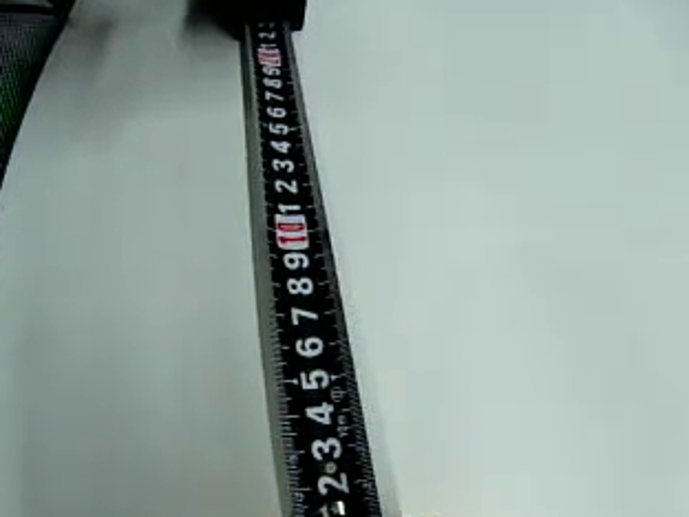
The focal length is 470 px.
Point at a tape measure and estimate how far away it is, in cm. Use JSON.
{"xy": [319, 416], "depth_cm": 11.9}
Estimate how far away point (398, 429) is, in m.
0.139
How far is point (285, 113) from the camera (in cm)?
17.8
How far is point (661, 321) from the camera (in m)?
0.150
